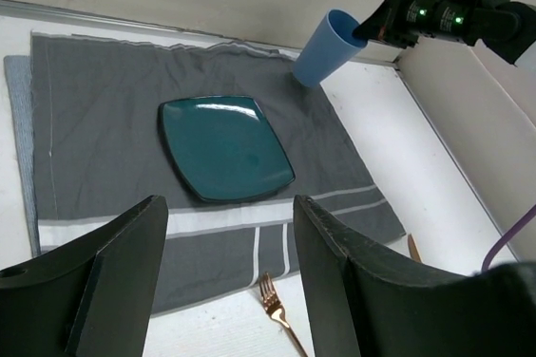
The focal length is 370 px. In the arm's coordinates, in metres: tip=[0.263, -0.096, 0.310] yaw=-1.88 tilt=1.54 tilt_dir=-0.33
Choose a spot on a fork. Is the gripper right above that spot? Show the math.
Fork: pixel (274, 308)
Going straight down, the gripper lands at: (122, 343)
Offset right in the picture ≈ 0.174 m
Offset up in the picture ≈ 0.053 m
Picture right, in the arm's axes = (cos(yaw), sin(yaw)) = (cos(-1.88), sin(-1.88)) = (-0.304, -0.953)
Picture up, in the arm's axes = (-sin(yaw), cos(yaw)) = (0.953, -0.304)
Move = offset right * picture right + offset up * picture up = 0.174 * (-0.304, -0.953) + 0.053 * (0.953, -0.304) = (-0.002, -0.182) m
New position = tip + move = (0.263, -0.096) + (-0.002, -0.182) = (0.261, -0.278) m
Length of the move = sqrt((-0.002)^2 + (-0.182)^2) = 0.182 m
Lined up (within 0.02 m)? 0.182 >= 0.02, so no
